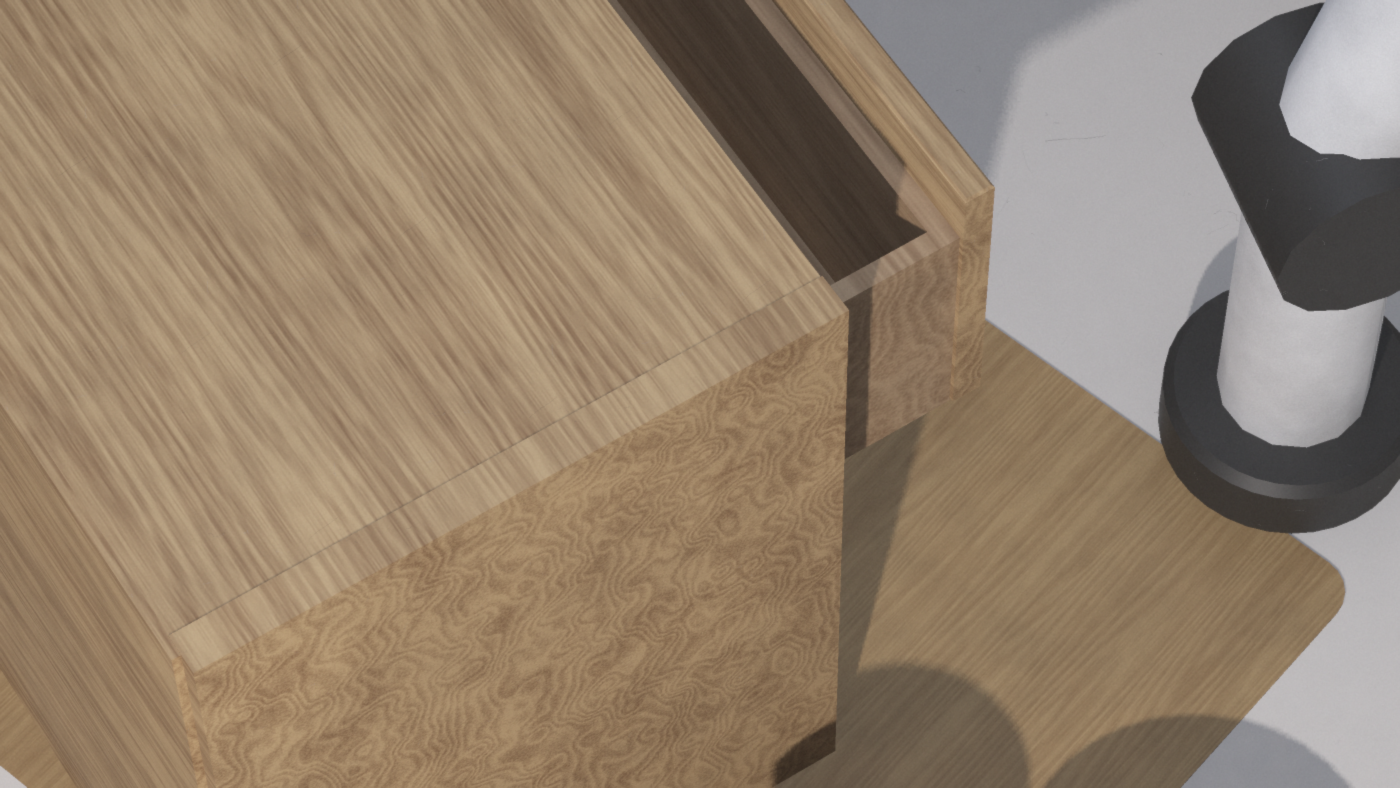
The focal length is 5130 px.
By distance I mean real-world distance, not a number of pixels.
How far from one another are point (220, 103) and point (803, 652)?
1.026ft

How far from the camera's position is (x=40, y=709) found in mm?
1943

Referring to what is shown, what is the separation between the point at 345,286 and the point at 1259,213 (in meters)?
0.354

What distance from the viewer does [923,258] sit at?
1752 mm

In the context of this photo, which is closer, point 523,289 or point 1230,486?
point 523,289

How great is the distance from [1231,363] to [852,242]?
0.688 ft

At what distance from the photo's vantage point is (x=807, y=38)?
1.794 metres

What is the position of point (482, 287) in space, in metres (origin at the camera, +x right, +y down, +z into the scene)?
(-0.072, -0.035, 1.696)

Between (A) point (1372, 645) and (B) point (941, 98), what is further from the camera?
(B) point (941, 98)

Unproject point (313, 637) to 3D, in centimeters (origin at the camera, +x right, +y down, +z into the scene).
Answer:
(-12.4, 7.8, 165.1)

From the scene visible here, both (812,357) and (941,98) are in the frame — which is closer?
(812,357)

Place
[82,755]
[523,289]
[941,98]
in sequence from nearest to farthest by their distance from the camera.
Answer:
[523,289] < [82,755] < [941,98]

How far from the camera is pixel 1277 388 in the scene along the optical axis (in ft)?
6.424

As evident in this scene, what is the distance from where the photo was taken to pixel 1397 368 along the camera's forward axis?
79.11 inches

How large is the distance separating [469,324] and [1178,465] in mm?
422

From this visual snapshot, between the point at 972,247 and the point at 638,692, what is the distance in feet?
0.669

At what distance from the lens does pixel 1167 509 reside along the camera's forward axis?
2018 millimetres

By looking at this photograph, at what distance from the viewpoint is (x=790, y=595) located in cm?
183.4

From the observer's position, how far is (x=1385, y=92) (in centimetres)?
179.7

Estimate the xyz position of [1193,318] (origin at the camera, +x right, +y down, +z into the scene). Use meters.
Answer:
(0.195, -0.030, 2.024)

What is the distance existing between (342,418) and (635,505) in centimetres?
10.7

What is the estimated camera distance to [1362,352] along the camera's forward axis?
194.7 cm

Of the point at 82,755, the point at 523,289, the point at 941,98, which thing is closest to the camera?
the point at 523,289
